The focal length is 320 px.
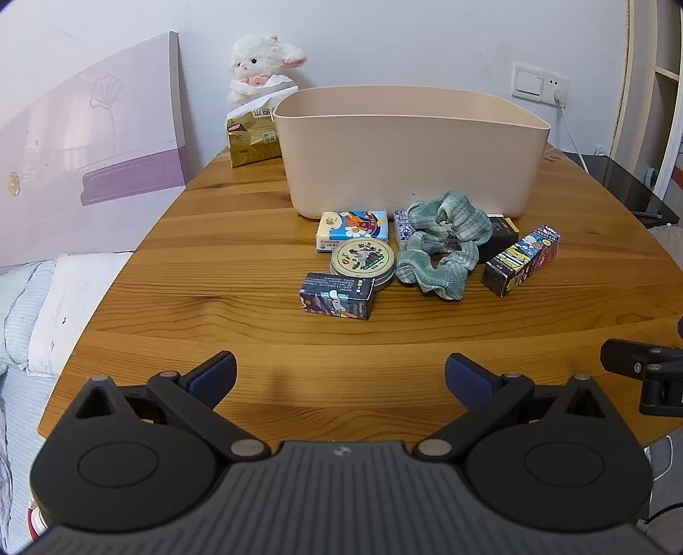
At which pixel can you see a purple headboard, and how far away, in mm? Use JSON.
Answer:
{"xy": [85, 141], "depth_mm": 567}

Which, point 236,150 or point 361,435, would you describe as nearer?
point 361,435

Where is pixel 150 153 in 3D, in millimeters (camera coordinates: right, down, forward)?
(-449, -293, 602)

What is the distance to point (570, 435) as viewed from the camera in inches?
2.12

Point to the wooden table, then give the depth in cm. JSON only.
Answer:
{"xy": [213, 278], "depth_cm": 27.9}

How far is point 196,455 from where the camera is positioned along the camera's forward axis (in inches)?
2.13

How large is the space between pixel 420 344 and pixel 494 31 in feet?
2.38

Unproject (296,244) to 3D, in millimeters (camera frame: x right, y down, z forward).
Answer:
(-46, -35, 310)

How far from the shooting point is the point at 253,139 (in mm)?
462

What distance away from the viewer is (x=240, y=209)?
372 millimetres

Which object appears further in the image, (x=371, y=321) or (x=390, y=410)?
(x=371, y=321)

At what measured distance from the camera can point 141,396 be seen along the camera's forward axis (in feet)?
0.27

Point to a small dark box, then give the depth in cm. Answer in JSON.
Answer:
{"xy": [337, 297], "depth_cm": 22.3}

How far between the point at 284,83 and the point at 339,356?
0.51 m

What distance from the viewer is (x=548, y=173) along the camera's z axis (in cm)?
44.4

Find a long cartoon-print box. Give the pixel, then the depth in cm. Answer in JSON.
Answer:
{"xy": [521, 261], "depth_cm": 24.3}

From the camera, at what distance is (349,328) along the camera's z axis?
0.23m

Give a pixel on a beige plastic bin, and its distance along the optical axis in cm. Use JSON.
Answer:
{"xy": [410, 150], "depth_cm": 26.2}

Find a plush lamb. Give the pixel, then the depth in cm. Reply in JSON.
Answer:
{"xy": [260, 64], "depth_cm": 48.9}

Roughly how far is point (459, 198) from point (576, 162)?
643mm

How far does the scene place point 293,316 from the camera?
0.790ft

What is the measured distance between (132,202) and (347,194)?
66.5 cm
